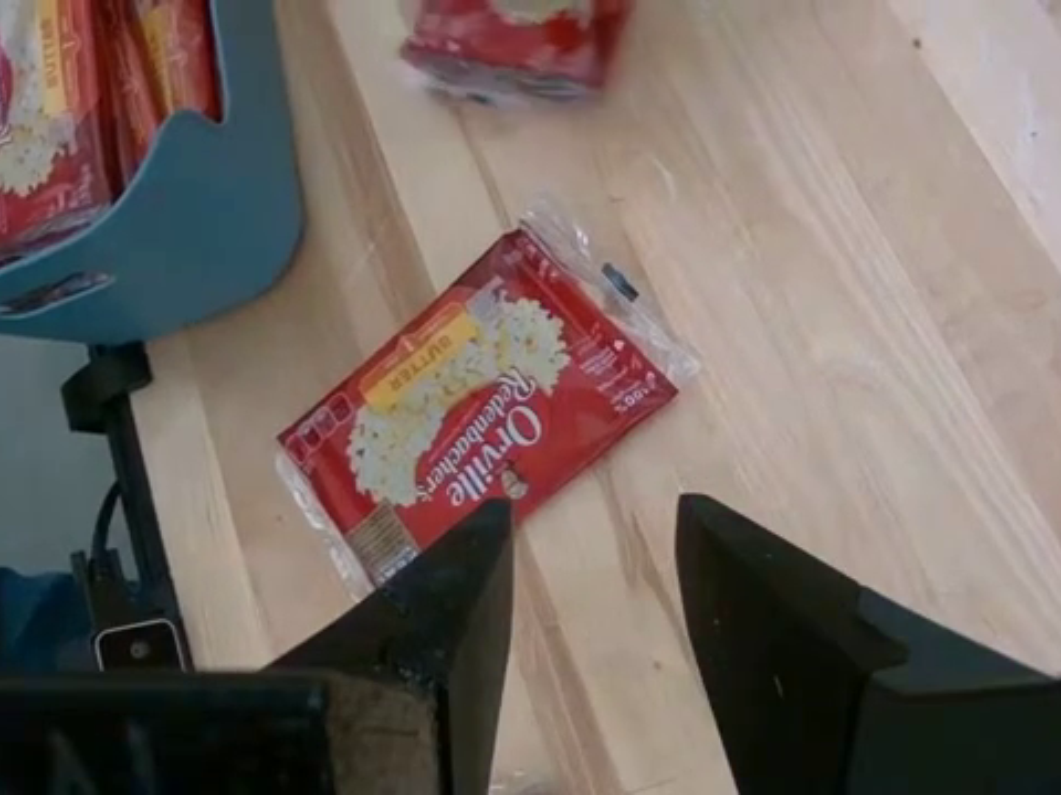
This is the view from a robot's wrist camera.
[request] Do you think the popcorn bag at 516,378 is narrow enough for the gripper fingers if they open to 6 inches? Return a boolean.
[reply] True
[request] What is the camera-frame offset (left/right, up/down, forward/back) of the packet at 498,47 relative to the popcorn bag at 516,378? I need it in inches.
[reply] 0.3 to the left; 6.2 up; 1.1 forward
